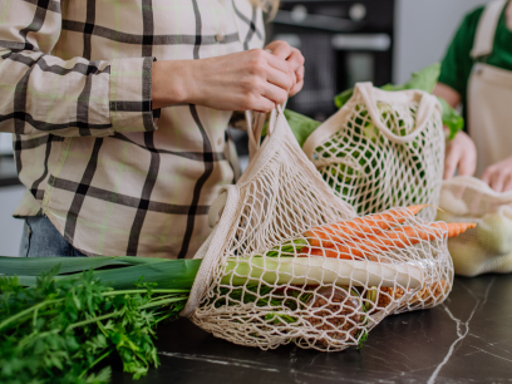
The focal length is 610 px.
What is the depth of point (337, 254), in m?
0.646
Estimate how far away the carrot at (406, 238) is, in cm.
67.9
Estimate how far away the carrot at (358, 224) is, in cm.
68.4
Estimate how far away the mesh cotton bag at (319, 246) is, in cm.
63.6
